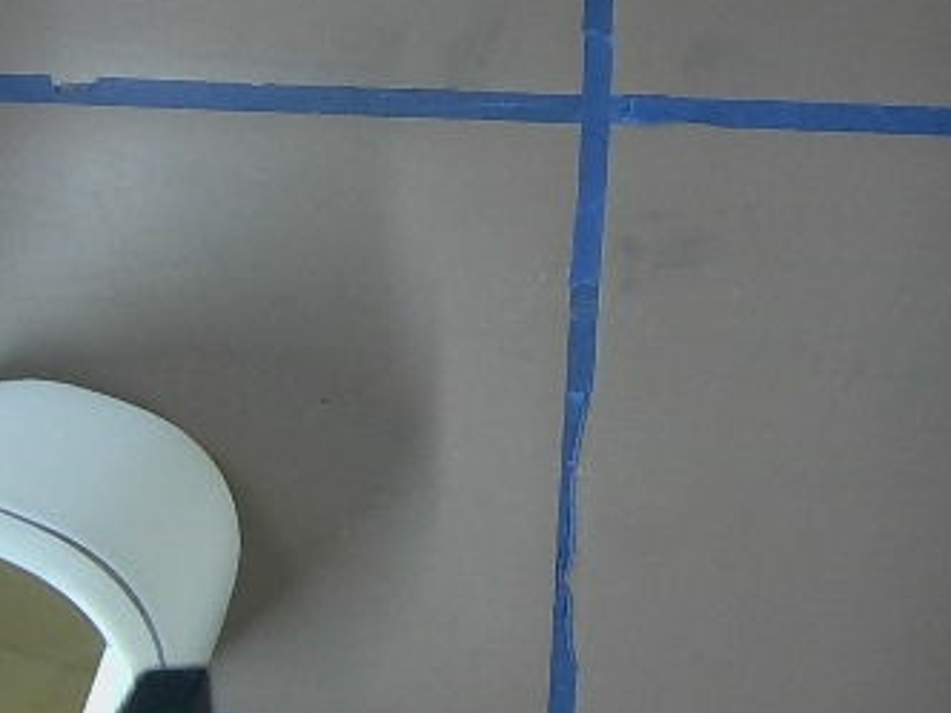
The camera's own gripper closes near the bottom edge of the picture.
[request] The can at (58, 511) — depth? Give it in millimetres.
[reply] ~369 millimeters
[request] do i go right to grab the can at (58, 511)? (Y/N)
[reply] N
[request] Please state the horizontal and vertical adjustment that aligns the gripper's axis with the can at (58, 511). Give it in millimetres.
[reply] left: 139 millimeters / down: 45 millimeters
